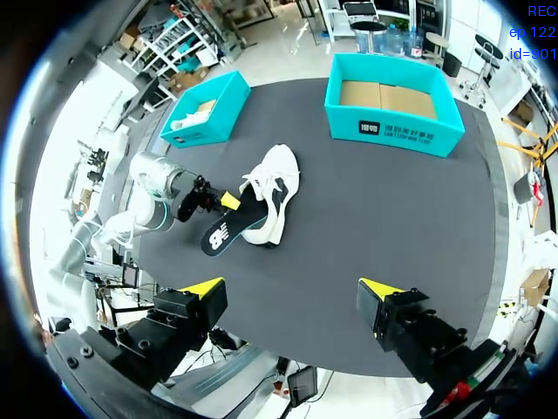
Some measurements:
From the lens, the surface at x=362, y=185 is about 0.455 meters away.
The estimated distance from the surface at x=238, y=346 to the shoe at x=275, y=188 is 1.033 meters.
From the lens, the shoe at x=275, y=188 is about 0.445 meters away.
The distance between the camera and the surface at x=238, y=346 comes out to 0.886 meters.
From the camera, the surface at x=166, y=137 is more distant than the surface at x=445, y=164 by 0.263 meters.
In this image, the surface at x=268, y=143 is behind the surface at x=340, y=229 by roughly 0.127 meters.
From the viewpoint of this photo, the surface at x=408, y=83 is 0.433 meters away.
